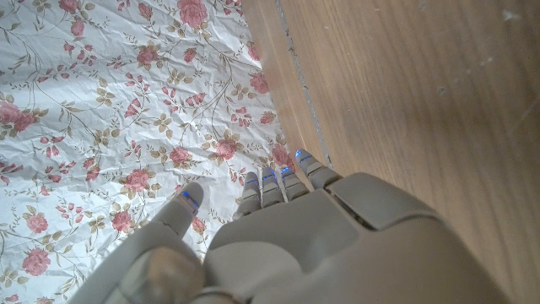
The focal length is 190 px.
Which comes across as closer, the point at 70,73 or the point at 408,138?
the point at 408,138

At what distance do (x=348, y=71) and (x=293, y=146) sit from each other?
311 mm

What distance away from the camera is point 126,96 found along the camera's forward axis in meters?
0.515

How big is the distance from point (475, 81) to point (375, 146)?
3.58 inches

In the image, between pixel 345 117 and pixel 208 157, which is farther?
pixel 208 157

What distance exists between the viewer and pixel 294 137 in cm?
44.2

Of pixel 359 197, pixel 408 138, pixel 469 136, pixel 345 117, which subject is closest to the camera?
pixel 359 197

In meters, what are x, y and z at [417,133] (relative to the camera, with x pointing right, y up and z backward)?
(0.107, 0.015, -0.134)

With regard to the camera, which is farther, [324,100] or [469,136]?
[324,100]

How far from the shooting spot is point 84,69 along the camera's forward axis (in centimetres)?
50.8

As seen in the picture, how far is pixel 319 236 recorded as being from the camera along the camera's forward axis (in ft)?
0.203

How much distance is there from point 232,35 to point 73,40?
1.419 ft

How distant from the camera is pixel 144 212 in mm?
485

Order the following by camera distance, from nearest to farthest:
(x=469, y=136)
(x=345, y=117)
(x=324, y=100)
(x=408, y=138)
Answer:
1. (x=469, y=136)
2. (x=408, y=138)
3. (x=345, y=117)
4. (x=324, y=100)

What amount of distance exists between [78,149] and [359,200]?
2.206ft

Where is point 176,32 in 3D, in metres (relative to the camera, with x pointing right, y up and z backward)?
(-0.257, 0.328, -0.545)

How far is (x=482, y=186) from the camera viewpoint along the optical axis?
0.347 feet

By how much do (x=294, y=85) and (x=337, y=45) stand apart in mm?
156

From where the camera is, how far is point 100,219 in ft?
1.583

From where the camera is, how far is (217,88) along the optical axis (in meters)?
0.533

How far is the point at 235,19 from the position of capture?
55.4 cm

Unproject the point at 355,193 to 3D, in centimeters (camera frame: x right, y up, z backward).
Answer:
(3.4, -1.3, -7.2)

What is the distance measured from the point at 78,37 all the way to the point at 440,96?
0.789m
